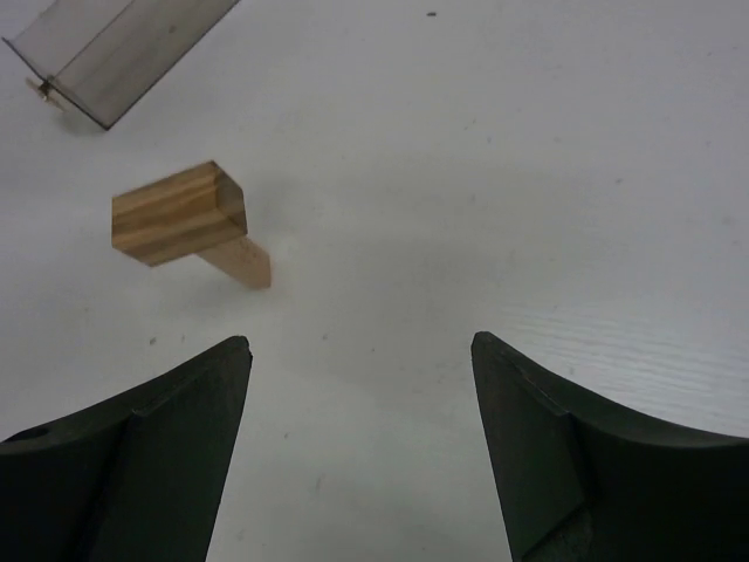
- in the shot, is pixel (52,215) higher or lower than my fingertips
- In the shot, pixel (52,215) appears higher than the fingertips.
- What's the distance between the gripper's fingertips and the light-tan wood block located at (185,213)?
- Estimated at 4.9 inches.
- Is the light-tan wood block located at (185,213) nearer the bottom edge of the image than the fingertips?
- No.
